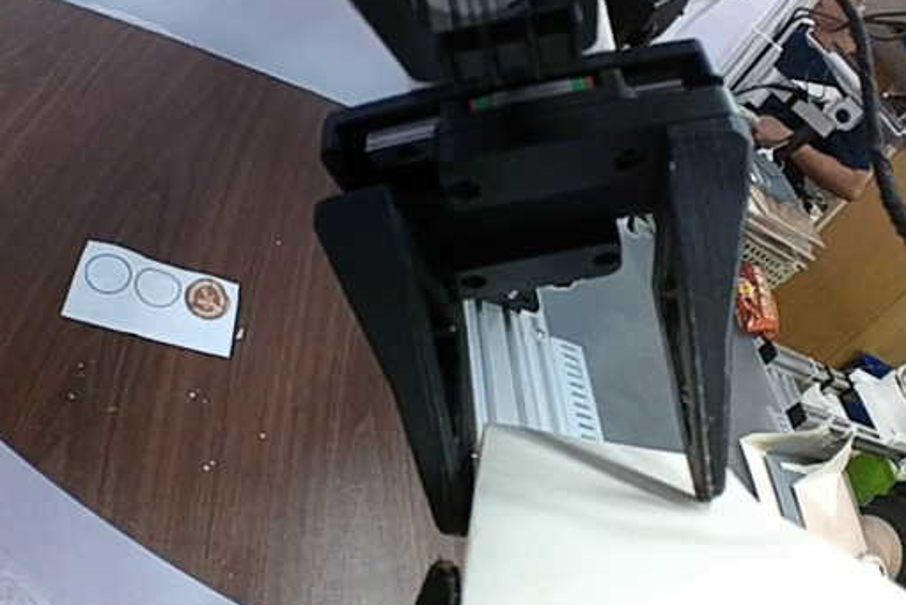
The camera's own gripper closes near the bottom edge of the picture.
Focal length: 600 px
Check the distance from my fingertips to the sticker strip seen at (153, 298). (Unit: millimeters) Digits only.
339
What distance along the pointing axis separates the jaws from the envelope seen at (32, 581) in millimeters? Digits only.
69
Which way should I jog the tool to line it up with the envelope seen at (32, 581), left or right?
left
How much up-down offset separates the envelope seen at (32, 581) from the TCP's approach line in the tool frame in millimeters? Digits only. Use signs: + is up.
-134
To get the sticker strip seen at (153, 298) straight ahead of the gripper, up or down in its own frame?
down
